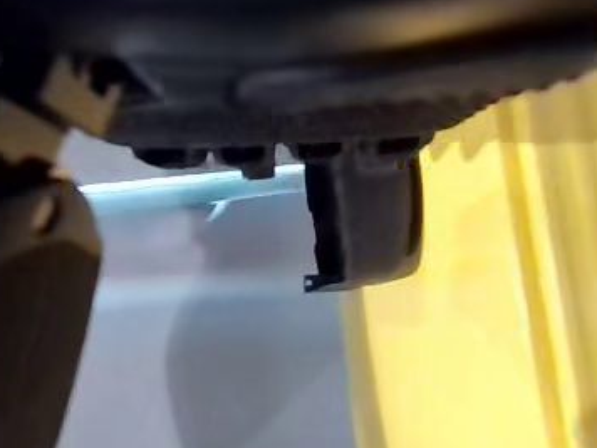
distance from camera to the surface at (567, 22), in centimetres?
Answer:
5.5 cm
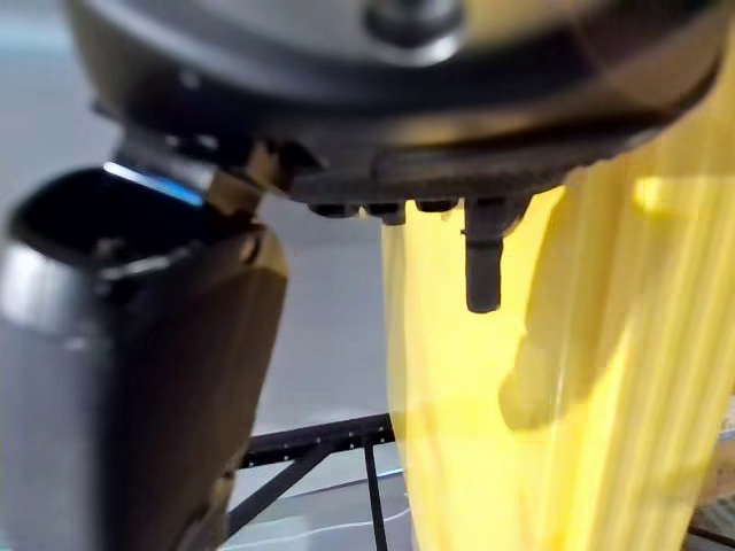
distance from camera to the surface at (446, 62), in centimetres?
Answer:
4.5 cm
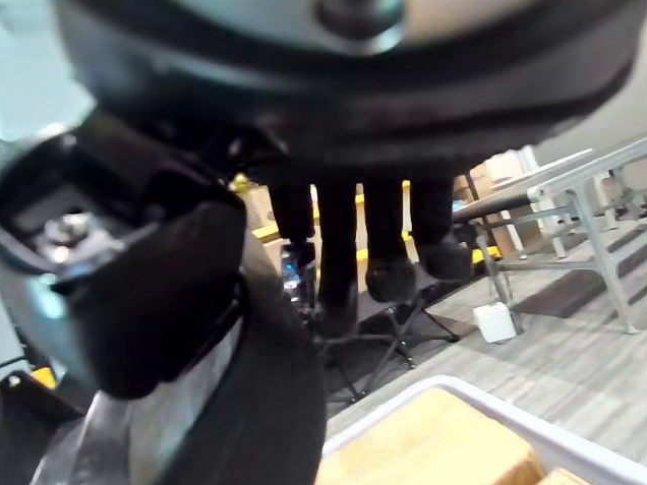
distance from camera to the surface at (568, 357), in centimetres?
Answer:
115.3 cm
